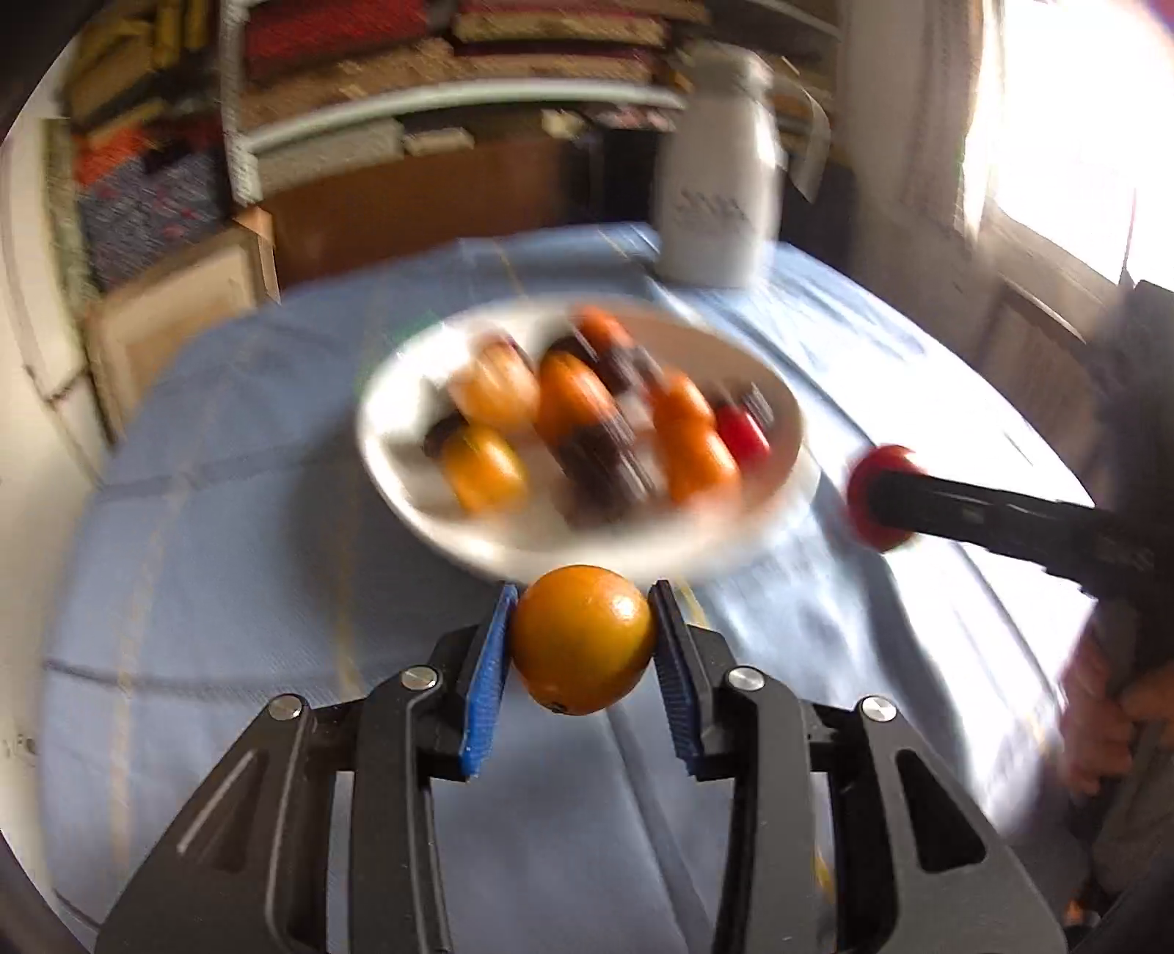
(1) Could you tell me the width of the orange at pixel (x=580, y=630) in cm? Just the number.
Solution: 3.4
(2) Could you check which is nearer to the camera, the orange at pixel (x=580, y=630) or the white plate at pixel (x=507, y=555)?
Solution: orange
